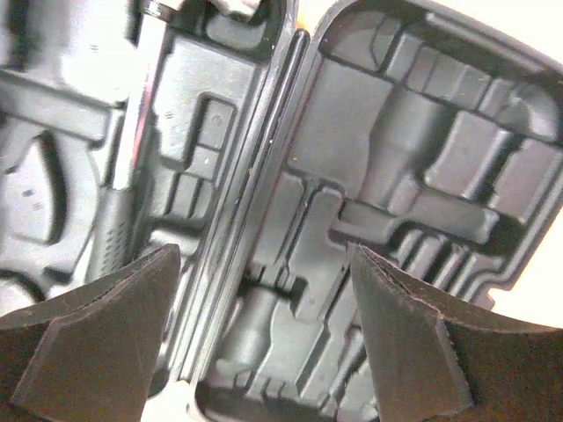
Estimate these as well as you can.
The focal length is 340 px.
Q1. To place a caption next to the hammer near (110, 255) outside the gap between the hammer near (110, 255) and the gripper, should it sit to the left or right of the hammer near (110, 255)?
A1. Left

Q2. Compared with panning right, does panning the camera left carry more or less chance of the hammer near (110, 255) blocking the middle of the view?
A2. More

